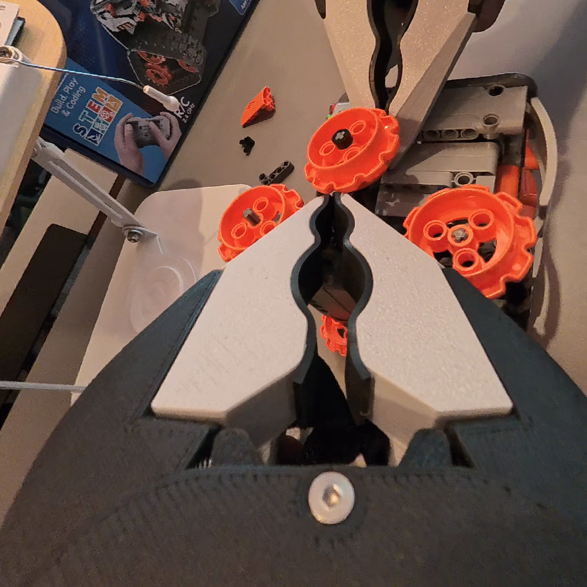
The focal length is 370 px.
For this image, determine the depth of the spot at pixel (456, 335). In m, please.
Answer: approximately 0.076 m
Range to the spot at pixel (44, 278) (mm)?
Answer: approximately 479 mm
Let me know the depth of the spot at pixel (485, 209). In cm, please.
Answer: approximately 11.1 cm
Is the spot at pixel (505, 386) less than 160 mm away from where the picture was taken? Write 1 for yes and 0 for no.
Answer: 1
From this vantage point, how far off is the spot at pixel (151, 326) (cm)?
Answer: approximately 8.5 cm
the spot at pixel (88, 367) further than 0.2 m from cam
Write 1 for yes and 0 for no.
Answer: 1
